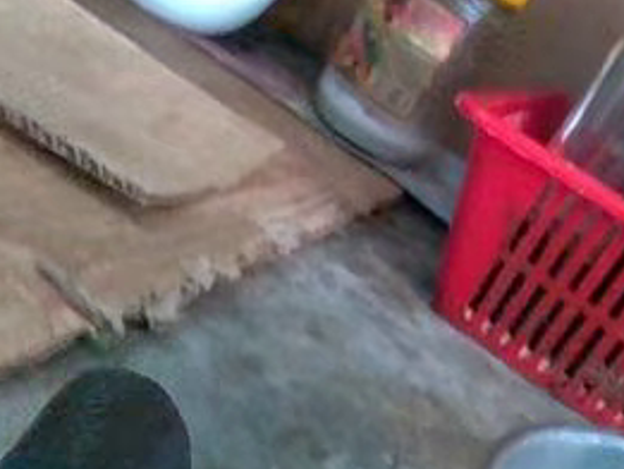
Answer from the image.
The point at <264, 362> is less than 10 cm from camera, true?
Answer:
no
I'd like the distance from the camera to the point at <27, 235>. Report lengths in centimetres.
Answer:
26.1 cm
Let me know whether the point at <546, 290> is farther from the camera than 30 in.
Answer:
no
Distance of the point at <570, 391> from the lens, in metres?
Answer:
0.370 m
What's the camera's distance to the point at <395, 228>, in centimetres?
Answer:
45.6 cm
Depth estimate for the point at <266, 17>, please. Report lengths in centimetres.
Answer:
61.9 cm
